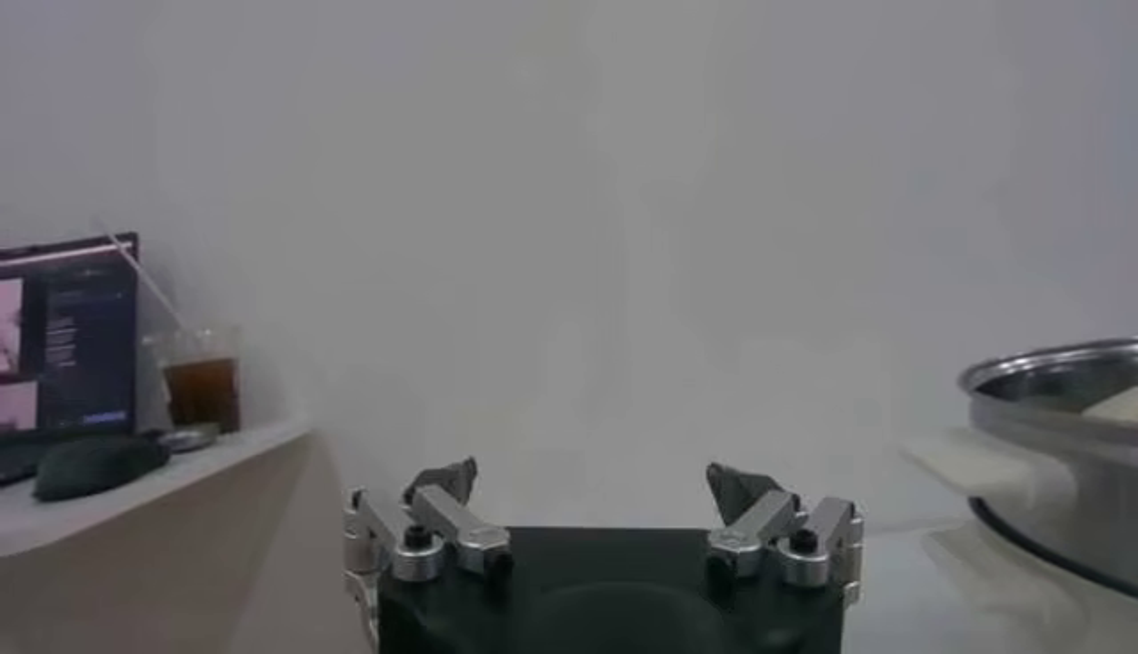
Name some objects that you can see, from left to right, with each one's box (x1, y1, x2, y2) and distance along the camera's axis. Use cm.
- laptop: [0, 238, 137, 485], 71.5 cm
- black computer mouse: [34, 435, 169, 501], 46.1 cm
- glass of brown drink: [144, 327, 240, 434], 65.1 cm

